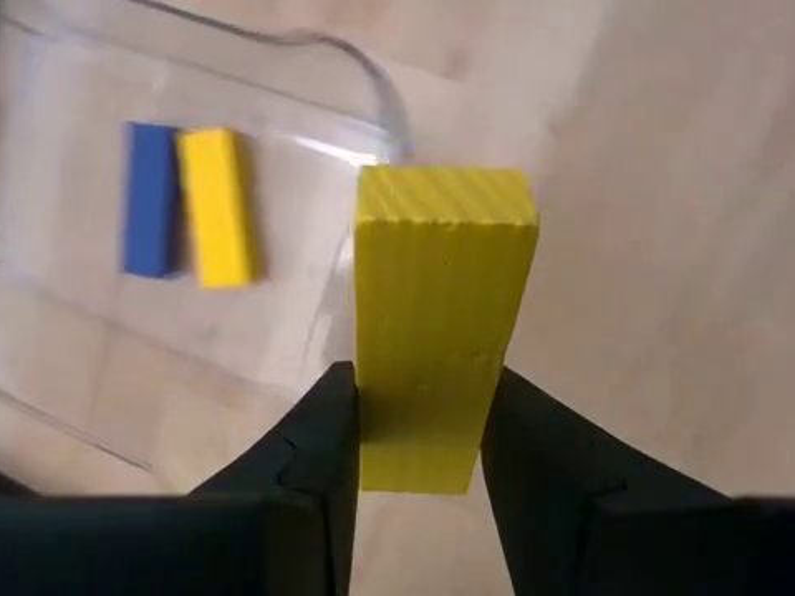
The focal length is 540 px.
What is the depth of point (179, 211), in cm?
27.0
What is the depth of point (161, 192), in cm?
25.8
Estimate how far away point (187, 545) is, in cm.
3.5
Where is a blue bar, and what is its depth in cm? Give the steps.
Position in the image: (151, 197)
Endpoints: (150, 277), (155, 125)
Span in the image = √((155 - 150)² + (277 - 125)²) = 152 px
Physical span ≈ 7.4 cm
Distance from the camera = focal length · physical span / span in the image = 540 · 7.4 / 152 = 26.3 cm
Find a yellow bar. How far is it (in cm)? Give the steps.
Position in the image: (444, 323)
Endpoints: (355, 330), (512, 330)
Span in the image = 512 - 355 = 157 px
Physical span ≈ 2.3 cm
Distance from the camera = focal length · physical span / span in the image = 540 · 2.3 / 157 = 7.9 cm
